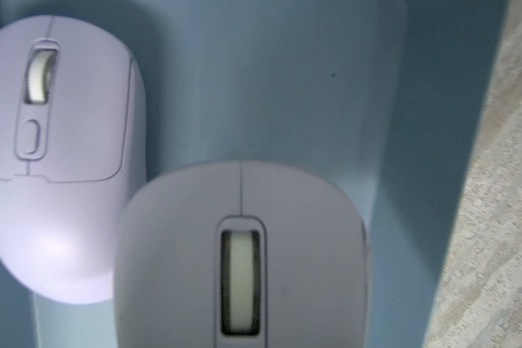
Q: Compute the lateral displacement of the lavender mouse near (x=175, y=280) from the center of the fingertips. In millimetres, please. No need to be exact. Don't use digits.
A: left: thirteen millimetres
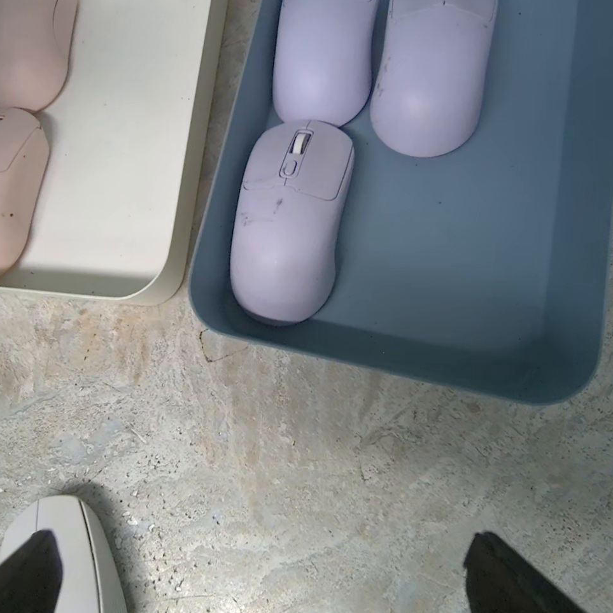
Q: Compute the lateral displacement of the blue tray near (x=495, y=267) from the center of the fingertips. In millimetres, please. No need to be exact. Don't use digits.
A: right: one hundred twenty-nine millimetres
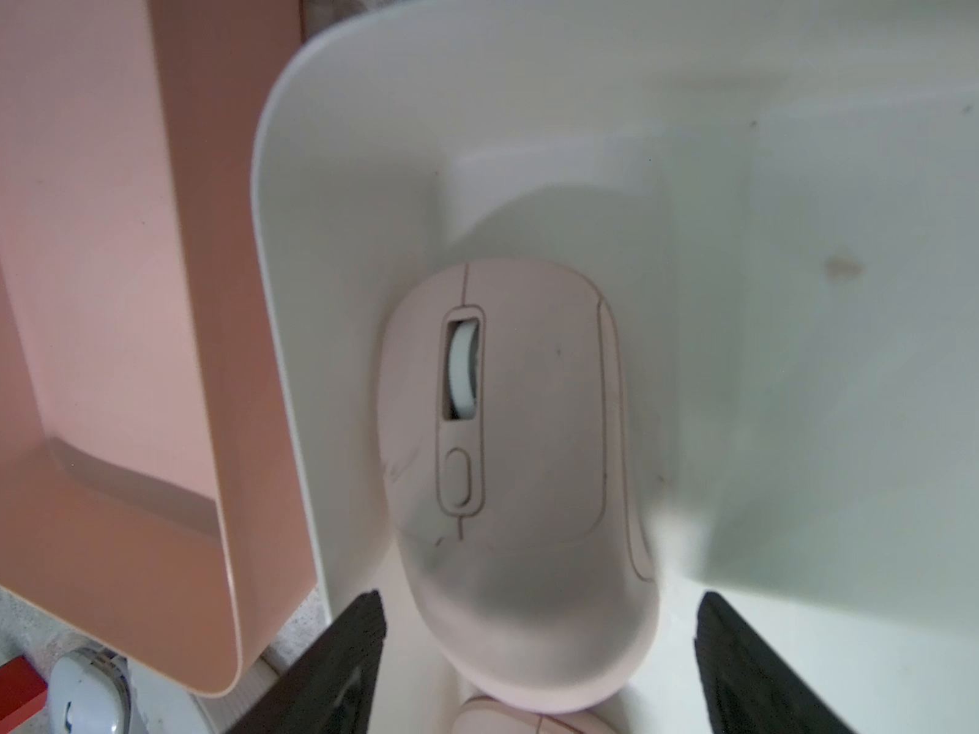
Q: Compute the lateral displacement of the white tray near (x=848, y=318) from the center of the fingertips. In millimetres, please. No need to be exact. Don't use digits.
A: right: sixty-two millimetres
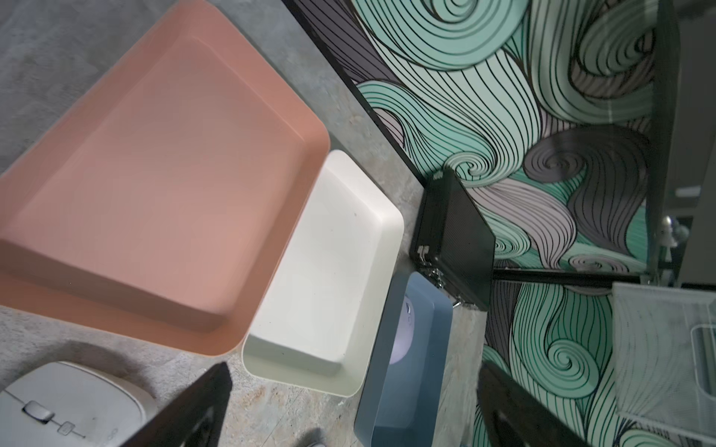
Q: Compute the lateral displacement of the pink tray near (x=155, y=173) from the center of the fingertips. In millimetres, please. No need to be exact. Don't use digits.
A: left: one hundred eighty-three millimetres
